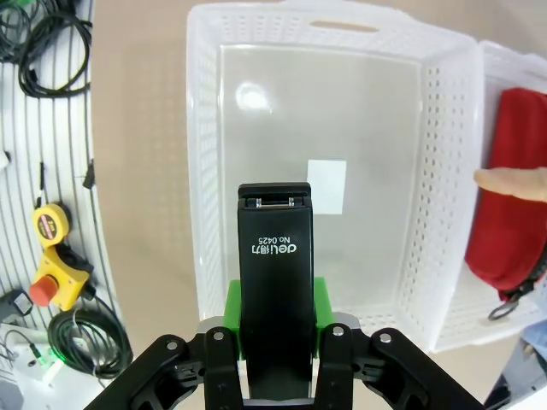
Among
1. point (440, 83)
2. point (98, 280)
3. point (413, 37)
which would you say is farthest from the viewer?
point (98, 280)

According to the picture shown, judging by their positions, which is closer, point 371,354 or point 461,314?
point 371,354

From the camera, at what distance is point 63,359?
0.441 meters

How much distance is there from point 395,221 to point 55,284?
46.1 centimetres

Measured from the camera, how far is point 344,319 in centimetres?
11.5

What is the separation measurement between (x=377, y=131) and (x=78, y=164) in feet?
1.315

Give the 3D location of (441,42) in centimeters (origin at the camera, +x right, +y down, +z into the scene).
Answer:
(12.8, -13.0, 18.9)

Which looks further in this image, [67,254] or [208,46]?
[67,254]

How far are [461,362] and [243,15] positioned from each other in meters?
0.517

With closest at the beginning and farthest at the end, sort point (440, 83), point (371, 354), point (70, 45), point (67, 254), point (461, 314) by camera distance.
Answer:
point (371, 354) → point (440, 83) → point (461, 314) → point (70, 45) → point (67, 254)

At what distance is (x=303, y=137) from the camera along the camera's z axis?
0.264 metres

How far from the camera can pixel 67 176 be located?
392mm

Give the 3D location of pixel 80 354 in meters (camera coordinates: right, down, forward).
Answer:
(-0.365, 0.269, 0.460)

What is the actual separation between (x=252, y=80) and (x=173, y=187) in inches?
4.64

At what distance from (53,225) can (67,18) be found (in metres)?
0.299

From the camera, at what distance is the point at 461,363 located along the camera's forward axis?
1.236 feet

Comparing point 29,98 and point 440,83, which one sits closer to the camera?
point 440,83

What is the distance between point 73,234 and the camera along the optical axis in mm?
418

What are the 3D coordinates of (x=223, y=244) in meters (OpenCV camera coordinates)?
(-0.048, 0.031, 0.289)

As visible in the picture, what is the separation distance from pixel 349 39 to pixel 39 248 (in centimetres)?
54.1

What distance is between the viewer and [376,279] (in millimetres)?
312

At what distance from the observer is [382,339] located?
9.7cm

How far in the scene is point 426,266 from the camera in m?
0.269
